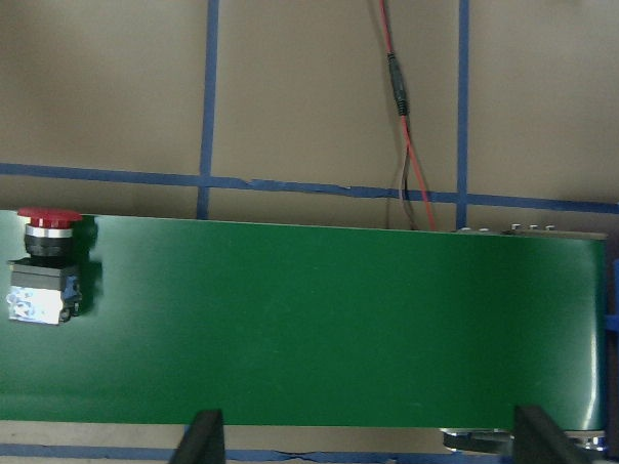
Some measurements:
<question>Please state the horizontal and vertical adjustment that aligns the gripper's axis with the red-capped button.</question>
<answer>Left by 8.4in and up by 2.3in.</answer>
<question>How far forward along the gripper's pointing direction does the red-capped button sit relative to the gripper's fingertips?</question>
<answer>7.0in.</answer>
